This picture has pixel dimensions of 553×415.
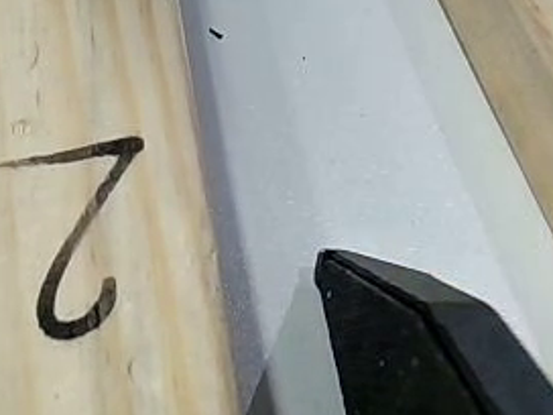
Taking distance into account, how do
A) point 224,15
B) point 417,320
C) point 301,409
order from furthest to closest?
point 224,15
point 301,409
point 417,320

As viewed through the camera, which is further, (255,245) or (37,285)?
(255,245)

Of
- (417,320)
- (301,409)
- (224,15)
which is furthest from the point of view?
(224,15)

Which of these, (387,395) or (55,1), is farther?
(55,1)

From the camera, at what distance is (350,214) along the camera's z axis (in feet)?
0.382

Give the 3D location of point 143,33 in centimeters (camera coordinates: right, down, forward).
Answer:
(-2.2, -3.0, 10.3)

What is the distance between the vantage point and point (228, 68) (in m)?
0.127

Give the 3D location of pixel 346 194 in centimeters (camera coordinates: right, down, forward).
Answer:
(1.2, -0.2, 11.8)

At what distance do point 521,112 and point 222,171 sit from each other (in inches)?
2.15

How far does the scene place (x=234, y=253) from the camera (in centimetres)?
11.0

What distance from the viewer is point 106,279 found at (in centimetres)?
8.3

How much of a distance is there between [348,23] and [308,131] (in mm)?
30

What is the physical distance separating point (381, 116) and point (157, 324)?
0.220ft

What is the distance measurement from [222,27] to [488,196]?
6.2 cm

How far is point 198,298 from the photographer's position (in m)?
0.084

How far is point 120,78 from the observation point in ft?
0.323

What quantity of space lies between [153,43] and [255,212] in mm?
35

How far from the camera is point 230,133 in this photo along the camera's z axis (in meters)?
0.120

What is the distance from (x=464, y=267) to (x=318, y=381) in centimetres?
3.3

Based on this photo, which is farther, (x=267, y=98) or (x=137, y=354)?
(x=267, y=98)

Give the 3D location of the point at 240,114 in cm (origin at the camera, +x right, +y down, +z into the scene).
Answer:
(-0.7, -1.8, 12.2)

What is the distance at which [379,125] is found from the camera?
12.6 cm

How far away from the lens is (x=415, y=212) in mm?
119
